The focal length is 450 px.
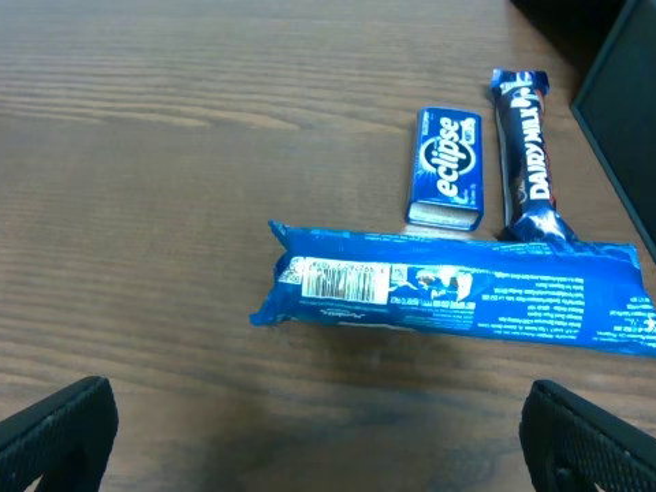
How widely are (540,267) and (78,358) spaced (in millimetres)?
214

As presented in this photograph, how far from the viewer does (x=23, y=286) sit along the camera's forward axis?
0.230m

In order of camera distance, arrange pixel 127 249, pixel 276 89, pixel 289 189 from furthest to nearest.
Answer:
1. pixel 276 89
2. pixel 289 189
3. pixel 127 249

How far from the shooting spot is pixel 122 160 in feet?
0.929

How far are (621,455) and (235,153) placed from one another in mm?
259

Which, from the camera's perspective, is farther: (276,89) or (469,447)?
(276,89)

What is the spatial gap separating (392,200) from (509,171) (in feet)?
0.223

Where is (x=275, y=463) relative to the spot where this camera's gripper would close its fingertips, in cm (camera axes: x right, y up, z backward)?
(-1.8, -5.6, -8.7)

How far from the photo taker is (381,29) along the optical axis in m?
0.371

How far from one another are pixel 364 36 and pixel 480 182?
0.192 metres

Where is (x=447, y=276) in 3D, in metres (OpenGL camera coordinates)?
(0.049, -0.013, -0.186)

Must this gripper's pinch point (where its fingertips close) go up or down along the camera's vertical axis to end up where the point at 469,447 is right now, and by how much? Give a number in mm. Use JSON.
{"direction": "down", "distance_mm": 51}

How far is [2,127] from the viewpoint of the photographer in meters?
0.302

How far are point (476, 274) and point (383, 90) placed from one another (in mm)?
186

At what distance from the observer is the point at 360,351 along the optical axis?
0.210 meters

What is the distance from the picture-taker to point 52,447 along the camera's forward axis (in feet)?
0.240

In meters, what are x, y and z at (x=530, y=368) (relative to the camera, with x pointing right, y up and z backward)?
(0.093, -0.056, -0.206)

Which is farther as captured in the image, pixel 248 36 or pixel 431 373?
pixel 248 36

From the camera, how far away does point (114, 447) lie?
18.5 cm

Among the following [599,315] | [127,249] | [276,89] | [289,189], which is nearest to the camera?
[599,315]

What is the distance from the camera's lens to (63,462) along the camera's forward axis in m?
0.078

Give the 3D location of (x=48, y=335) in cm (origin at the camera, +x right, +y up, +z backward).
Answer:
(-13.8, -4.4, -21.4)

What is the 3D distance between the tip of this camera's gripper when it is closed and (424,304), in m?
0.101

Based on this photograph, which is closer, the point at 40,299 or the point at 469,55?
the point at 40,299

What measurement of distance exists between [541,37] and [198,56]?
0.911 ft

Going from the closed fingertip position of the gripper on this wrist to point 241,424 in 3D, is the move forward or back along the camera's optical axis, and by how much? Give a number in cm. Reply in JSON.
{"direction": "forward", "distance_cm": 9.6}

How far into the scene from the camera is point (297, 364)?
0.678 feet
